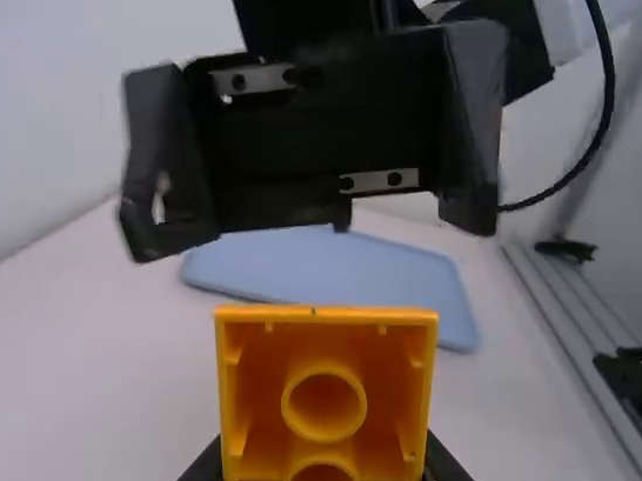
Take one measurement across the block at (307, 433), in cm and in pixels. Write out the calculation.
Physical span ≈ 3.2 cm
Edge pixels: (221, 433), (427, 433)
Apparent span = 427 - 221 = 206 px
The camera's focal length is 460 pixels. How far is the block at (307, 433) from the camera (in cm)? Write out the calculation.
Depth = focal length · physical span / apparent span = 460 · 3.2 / 206 = 7.1 cm
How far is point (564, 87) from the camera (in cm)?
75.0
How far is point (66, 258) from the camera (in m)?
0.549
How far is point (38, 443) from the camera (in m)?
0.327
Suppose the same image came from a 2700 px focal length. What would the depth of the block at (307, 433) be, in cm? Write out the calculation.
Depth = focal length · physical span / apparent span = 2700 · 3.2 / 206 = 41.9 cm
